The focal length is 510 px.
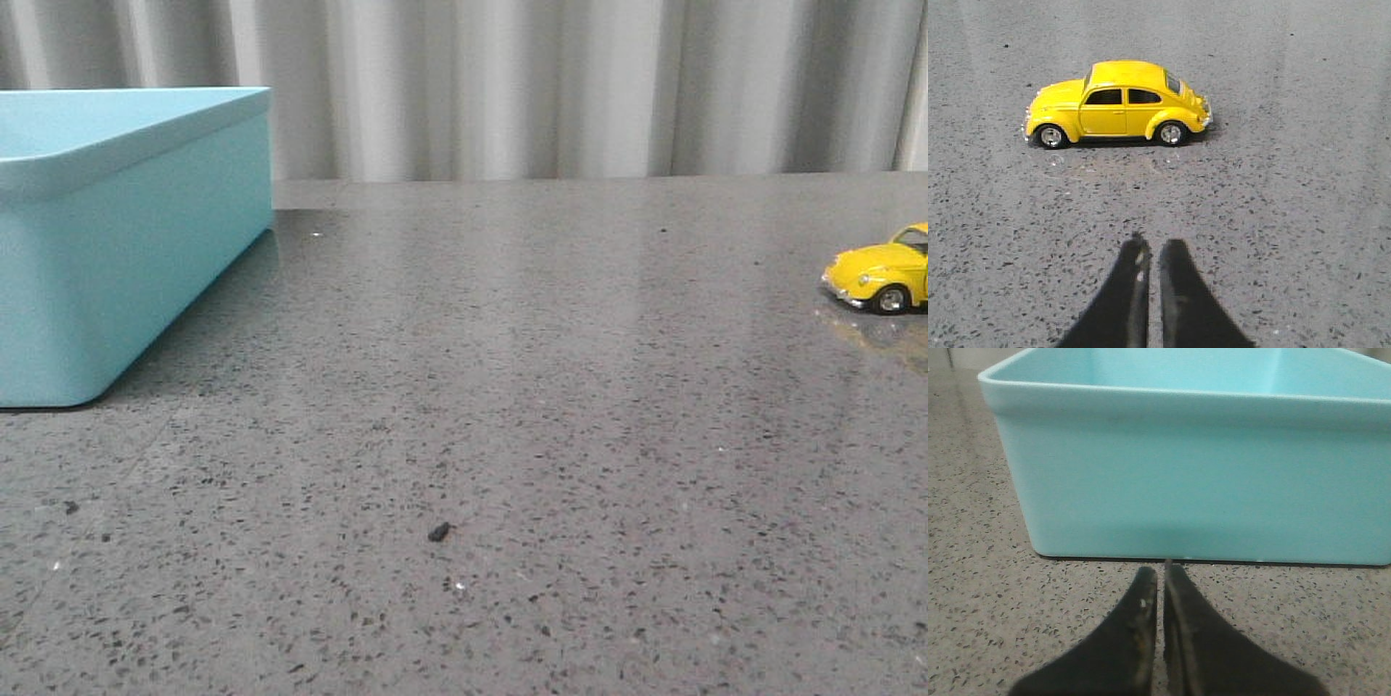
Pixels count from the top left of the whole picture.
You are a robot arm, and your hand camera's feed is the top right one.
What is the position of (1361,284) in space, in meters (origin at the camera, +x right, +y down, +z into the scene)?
(0.079, 0.043, 0.206)

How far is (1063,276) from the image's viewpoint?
21.1cm

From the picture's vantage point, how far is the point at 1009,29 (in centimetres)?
47.4

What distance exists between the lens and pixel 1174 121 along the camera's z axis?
28.4 cm

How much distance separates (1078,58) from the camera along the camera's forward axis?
411 mm

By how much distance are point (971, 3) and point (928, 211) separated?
38.1cm

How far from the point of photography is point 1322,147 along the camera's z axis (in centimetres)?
29.1

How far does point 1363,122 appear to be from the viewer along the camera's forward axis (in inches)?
12.40

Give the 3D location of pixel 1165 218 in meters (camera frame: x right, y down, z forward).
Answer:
(0.003, 0.021, 0.240)

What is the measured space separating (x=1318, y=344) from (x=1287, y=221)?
6.6 cm

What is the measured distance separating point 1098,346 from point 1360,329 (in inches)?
5.61

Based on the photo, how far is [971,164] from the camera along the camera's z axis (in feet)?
0.922

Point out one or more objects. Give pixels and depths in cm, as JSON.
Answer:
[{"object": "yellow beetle", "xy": [1117, 105], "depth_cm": 28.0}]

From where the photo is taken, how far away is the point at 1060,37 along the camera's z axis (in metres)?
0.455

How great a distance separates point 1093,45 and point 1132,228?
24.7 centimetres

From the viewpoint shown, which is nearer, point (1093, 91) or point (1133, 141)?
point (1093, 91)

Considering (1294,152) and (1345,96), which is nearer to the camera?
(1294,152)

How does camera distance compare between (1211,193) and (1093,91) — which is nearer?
(1211,193)
